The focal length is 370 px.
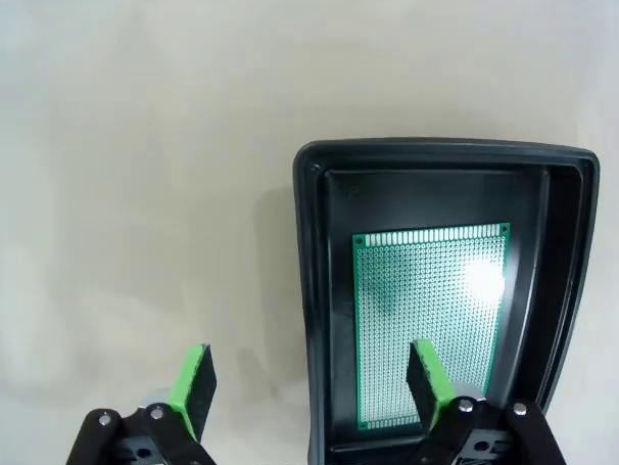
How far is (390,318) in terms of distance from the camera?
17.7 cm

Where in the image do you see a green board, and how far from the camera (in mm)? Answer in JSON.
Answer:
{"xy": [429, 321], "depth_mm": 178}

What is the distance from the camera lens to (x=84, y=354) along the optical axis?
7.26 inches

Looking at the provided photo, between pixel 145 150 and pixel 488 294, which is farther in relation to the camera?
pixel 488 294

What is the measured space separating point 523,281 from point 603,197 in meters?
0.07

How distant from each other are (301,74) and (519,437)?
157 millimetres

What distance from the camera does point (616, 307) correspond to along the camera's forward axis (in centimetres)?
18.1

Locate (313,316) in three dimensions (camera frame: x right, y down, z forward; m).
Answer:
(0.001, 0.033, 0.141)

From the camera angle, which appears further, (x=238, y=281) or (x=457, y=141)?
(x=238, y=281)

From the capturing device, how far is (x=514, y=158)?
5.20 inches

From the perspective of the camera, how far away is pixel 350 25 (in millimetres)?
141

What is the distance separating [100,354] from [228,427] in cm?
8.8

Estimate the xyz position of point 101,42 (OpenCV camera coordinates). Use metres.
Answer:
(-0.100, -0.091, 0.140)

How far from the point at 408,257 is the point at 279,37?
115 mm

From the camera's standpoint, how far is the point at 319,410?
155 millimetres

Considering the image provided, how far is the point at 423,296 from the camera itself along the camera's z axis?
0.17 metres

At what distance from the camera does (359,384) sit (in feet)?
0.61

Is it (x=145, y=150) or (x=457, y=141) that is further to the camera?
(x=145, y=150)
